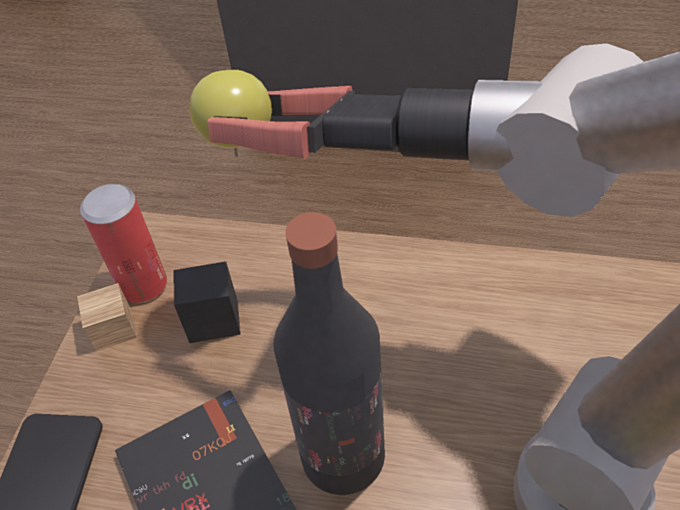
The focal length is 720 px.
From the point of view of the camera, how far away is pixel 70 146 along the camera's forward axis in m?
2.15

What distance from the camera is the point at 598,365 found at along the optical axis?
0.54 metres

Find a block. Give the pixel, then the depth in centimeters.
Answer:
[206,302], 70.0 centimeters

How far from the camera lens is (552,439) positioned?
503 mm

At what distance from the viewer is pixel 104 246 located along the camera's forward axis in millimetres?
711

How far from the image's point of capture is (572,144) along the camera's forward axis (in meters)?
0.45

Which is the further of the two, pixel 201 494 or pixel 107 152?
pixel 107 152

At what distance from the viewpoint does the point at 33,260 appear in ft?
6.11

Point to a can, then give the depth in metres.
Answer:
[124,241], 0.708 metres

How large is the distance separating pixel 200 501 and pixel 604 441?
341mm

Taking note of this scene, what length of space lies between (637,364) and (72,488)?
487 millimetres

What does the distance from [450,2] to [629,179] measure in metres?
0.68

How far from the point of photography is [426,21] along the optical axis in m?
1.71

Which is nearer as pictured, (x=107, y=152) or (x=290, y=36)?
(x=290, y=36)

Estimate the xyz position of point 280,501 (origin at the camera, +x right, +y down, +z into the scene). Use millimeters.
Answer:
(-51, 211, 619)

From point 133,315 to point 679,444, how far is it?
21.39 inches

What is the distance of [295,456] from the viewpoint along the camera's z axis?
2.159 ft

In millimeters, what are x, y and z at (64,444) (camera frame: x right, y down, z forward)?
(-256, 176, 671)

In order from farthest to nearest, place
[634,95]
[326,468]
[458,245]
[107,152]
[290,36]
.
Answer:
[107,152], [290,36], [458,245], [326,468], [634,95]

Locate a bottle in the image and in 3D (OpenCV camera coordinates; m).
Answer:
(330,365), at (-0.007, 0.074, 0.483)
